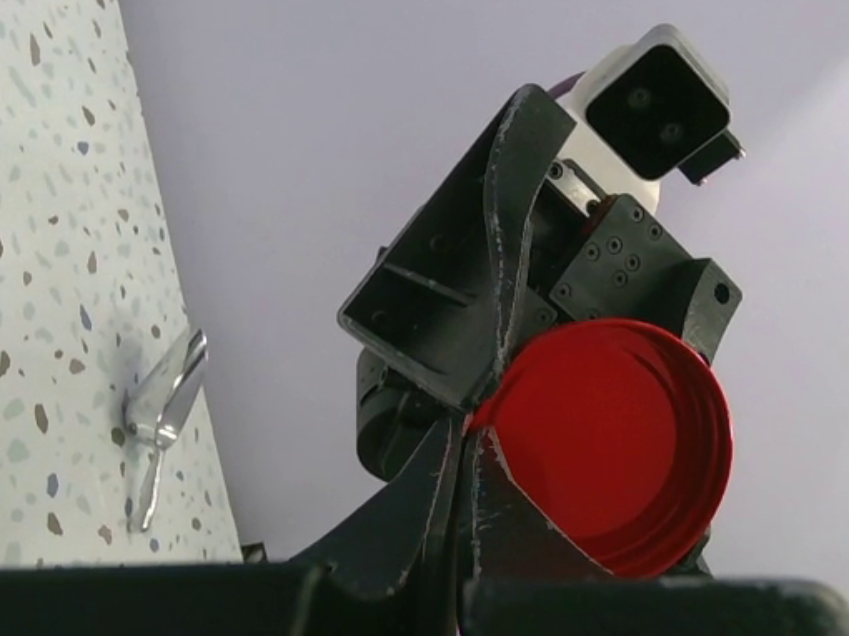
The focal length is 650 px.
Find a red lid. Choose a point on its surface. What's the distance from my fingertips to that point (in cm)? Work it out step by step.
Where the fingertips would meet: at (464, 434), depth ≈ 14.8 cm
Red lid: at (610, 413), depth ≈ 15.4 cm
Forward = object depth − fingertip depth = 15.4 − 14.8 = 0.6 cm
Right of the fingertips ≈ 3.4 cm
Down from the fingertips ≈ -0.4 cm
Distance = √(forward² + right² + down²) = √(0.6² + 3.4² + (-0.4)²) = 3.5 cm
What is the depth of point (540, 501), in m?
0.152
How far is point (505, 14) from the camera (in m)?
0.762
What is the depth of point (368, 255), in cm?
77.8
